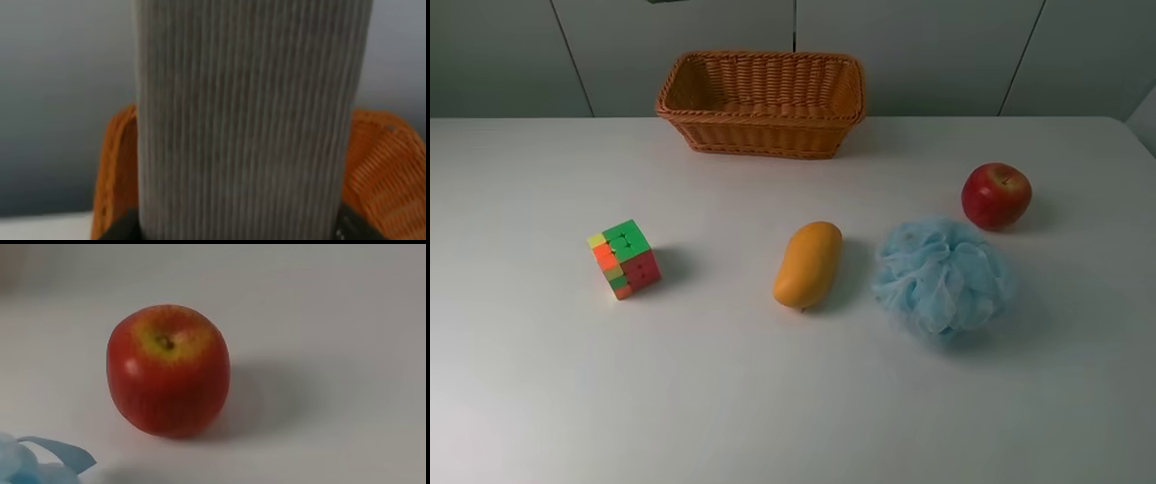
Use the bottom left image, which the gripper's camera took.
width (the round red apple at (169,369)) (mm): 77
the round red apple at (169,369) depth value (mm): 360
